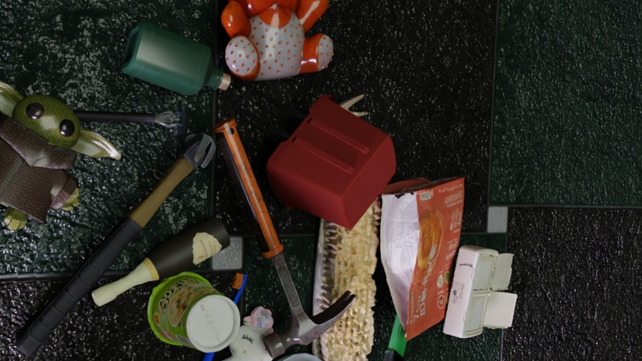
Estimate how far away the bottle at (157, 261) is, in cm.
85.4
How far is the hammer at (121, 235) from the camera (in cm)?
80.5
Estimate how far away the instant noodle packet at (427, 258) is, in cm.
99.9
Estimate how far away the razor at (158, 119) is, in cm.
83.6
